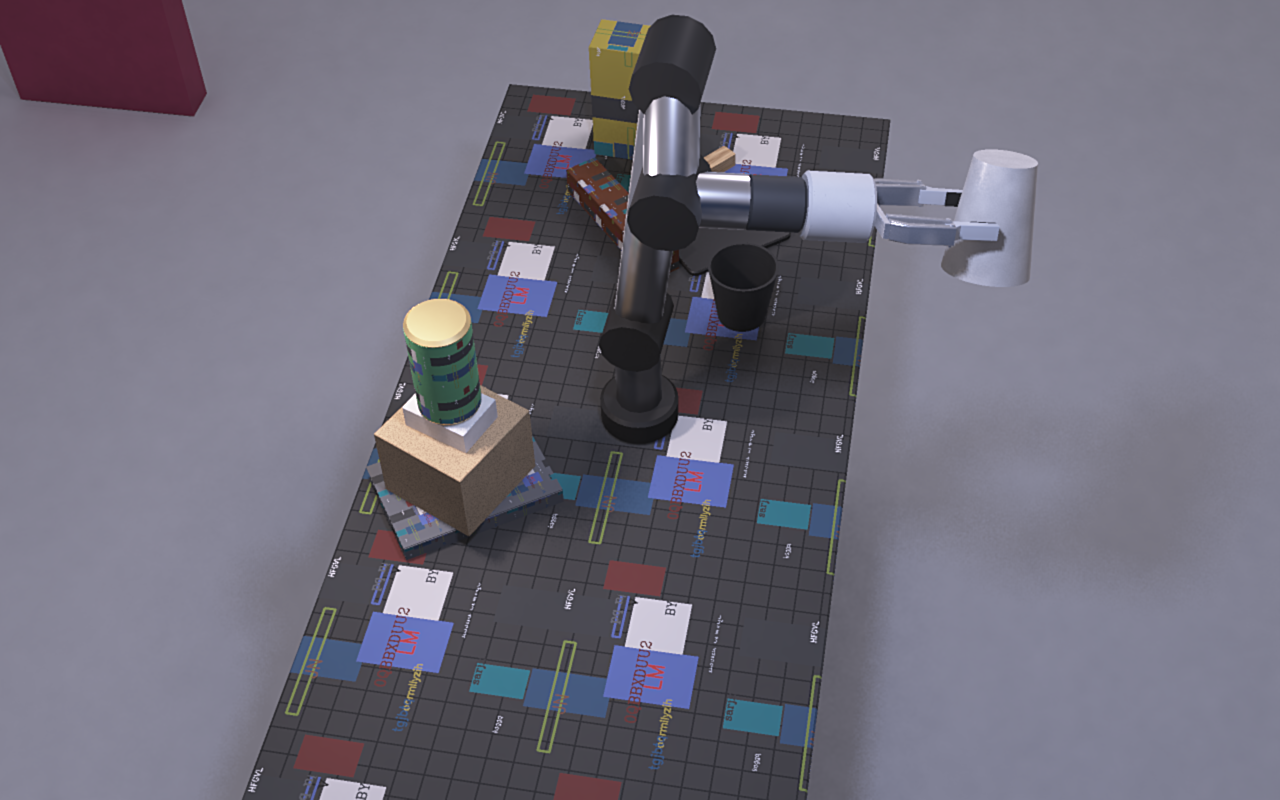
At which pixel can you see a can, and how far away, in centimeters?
(443, 361), 160.5 centimeters

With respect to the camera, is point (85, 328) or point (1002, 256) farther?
point (85, 328)

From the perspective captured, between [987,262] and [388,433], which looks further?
[388,433]

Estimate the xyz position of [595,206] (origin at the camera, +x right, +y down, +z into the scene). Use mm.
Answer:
(-56, -242, 2066)

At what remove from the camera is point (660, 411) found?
1826mm

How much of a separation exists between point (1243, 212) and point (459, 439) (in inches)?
73.72

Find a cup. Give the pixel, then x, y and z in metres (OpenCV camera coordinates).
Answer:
(1004, 205), at (0.333, -0.178, 1.511)

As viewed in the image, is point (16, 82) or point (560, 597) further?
point (16, 82)

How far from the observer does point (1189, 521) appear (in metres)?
2.530

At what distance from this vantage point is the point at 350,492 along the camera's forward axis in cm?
260.6

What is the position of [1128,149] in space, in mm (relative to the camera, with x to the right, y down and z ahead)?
(922, -473, 3119)

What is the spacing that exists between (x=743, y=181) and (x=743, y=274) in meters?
0.464

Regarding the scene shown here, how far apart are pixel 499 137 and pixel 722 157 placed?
304 mm

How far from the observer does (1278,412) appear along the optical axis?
2673 millimetres

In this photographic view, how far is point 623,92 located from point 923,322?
3.054 feet

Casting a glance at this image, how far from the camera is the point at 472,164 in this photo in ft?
10.281

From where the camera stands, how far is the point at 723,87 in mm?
3273

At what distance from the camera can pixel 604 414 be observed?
6.019 feet

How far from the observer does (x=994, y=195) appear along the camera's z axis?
1511mm
